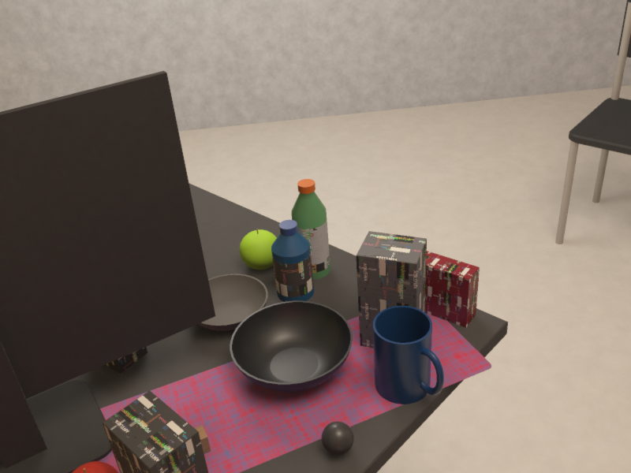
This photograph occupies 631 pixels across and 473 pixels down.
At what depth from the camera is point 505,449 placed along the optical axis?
174.4cm

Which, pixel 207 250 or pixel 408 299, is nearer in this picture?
pixel 408 299

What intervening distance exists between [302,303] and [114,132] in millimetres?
418

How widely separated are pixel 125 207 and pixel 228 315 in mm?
345

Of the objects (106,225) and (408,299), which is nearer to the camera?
(106,225)

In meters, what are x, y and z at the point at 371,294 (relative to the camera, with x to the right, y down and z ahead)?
(0.083, 0.086, 0.968)

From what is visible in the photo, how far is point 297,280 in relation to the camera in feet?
3.638

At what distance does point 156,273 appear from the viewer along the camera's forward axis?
89.8 centimetres

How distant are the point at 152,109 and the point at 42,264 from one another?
9.23 inches

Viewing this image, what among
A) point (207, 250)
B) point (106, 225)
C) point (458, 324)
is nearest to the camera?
point (106, 225)

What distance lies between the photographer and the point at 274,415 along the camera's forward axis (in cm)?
92.6

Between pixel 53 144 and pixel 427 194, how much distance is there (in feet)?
7.629

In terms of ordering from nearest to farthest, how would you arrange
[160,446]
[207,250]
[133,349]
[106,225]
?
1. [160,446]
2. [106,225]
3. [133,349]
4. [207,250]

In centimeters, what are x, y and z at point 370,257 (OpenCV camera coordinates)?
(7.8, 3.0, 93.2)

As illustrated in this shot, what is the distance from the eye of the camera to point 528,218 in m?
2.696

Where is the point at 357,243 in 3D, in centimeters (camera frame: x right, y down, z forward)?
(17.0, 3.0, 263.0)

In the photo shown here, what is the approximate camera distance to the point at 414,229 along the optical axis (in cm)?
269.3

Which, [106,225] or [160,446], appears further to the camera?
[106,225]

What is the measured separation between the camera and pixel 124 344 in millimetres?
919

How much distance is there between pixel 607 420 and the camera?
5.909ft

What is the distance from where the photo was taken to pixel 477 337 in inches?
40.60

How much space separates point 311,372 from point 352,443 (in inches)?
6.28

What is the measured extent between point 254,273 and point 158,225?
37.7cm
